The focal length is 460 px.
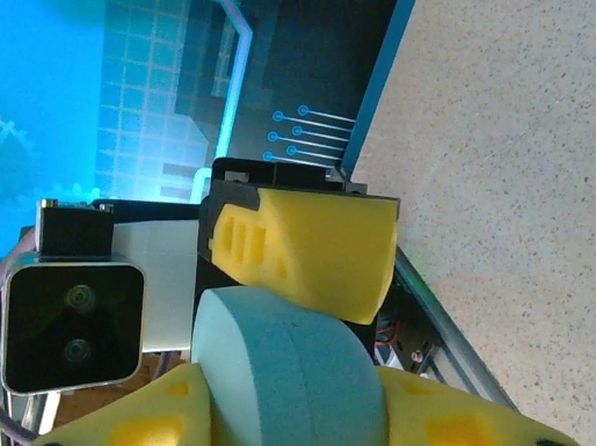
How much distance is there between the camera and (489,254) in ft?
1.461

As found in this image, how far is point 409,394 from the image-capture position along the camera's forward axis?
78 millimetres

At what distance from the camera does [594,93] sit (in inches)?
14.19

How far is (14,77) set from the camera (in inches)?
25.01

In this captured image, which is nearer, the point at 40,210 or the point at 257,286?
the point at 257,286

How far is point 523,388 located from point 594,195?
172 millimetres

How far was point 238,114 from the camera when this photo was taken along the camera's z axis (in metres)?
0.740

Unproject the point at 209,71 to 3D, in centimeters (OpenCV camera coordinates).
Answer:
(-13.6, -23.3, 69.5)

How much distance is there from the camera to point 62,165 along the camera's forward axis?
2.351 feet

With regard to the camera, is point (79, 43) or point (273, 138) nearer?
point (79, 43)

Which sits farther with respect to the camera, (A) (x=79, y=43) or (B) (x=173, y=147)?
(B) (x=173, y=147)

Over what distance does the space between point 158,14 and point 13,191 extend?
0.368 meters

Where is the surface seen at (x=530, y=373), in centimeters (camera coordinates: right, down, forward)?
(19.8, 12.8, 38.5)

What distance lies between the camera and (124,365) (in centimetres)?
15.1

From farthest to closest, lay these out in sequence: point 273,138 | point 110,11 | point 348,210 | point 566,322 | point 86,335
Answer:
point 273,138
point 110,11
point 566,322
point 86,335
point 348,210

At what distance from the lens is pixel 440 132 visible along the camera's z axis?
545 millimetres

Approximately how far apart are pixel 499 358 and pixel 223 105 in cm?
53.6

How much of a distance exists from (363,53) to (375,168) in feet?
0.654

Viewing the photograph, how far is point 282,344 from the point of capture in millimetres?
77

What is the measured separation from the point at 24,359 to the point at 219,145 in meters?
0.649

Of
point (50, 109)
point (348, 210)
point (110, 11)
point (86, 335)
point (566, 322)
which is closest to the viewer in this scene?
point (348, 210)

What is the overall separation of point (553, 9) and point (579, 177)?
0.160 m

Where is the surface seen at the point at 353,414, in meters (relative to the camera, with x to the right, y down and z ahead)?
(0.009, 0.030, 0.072)
